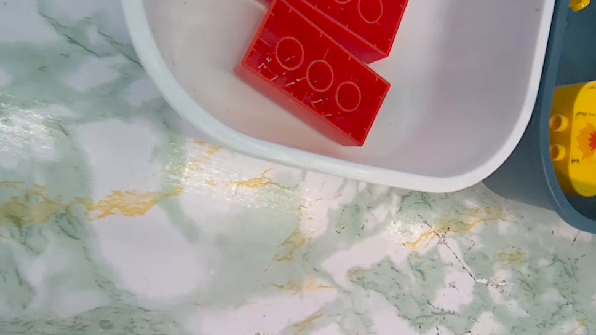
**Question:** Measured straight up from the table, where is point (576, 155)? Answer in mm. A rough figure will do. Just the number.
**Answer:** 34

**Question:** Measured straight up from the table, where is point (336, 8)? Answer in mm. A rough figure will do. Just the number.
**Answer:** 23

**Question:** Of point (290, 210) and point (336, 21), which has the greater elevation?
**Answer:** point (336, 21)

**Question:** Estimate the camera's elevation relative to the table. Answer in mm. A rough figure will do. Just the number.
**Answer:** 198

